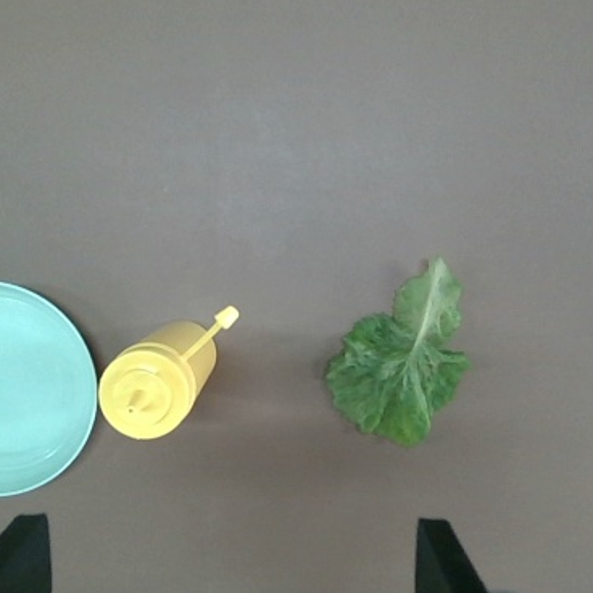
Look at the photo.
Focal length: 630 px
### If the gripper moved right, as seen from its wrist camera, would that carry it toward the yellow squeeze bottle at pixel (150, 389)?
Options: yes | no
no

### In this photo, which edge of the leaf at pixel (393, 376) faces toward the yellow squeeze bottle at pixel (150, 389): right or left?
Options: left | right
left

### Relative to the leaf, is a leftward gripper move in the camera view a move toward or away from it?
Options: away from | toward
away from

